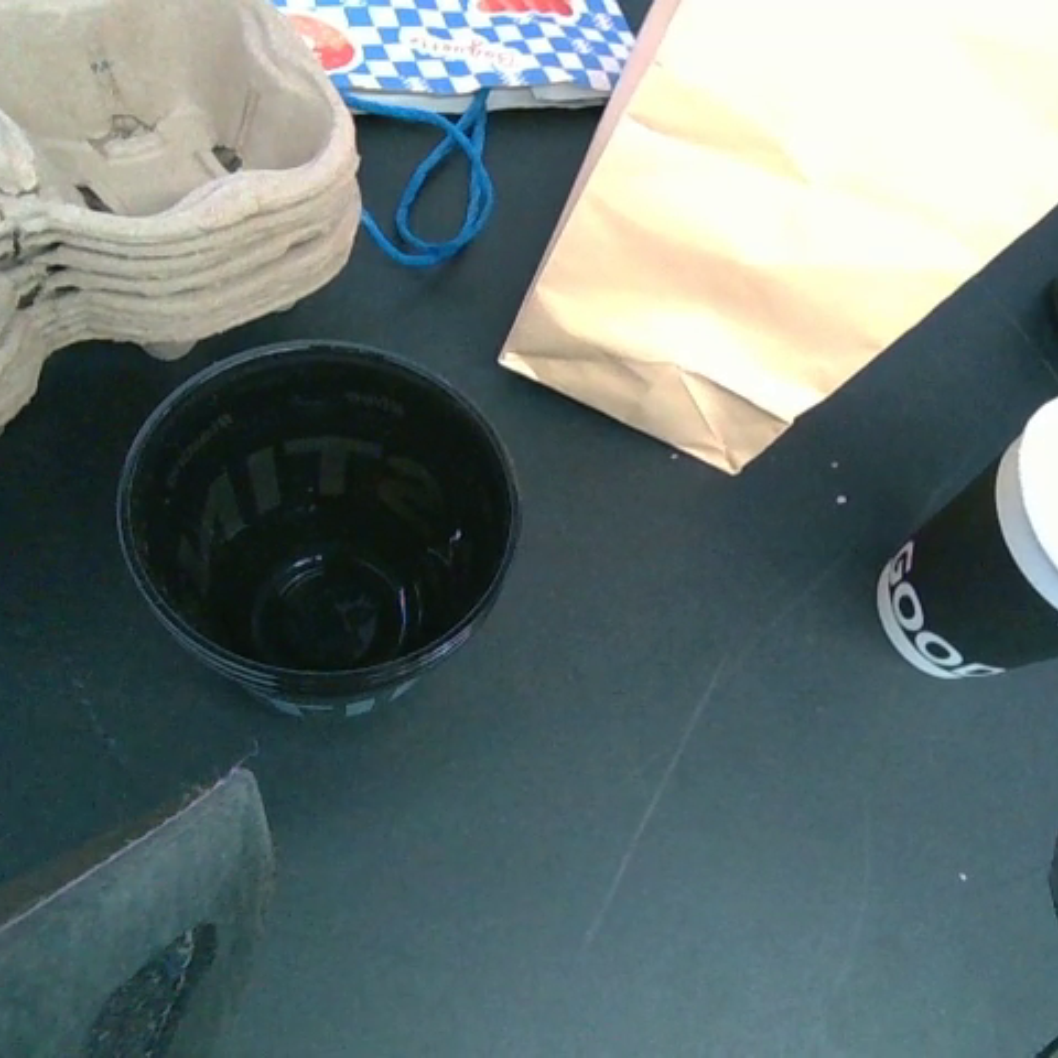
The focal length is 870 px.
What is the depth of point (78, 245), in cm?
23.0
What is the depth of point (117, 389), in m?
0.30
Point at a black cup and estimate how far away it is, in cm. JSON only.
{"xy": [320, 501], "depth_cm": 27.0}
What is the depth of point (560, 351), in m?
0.33
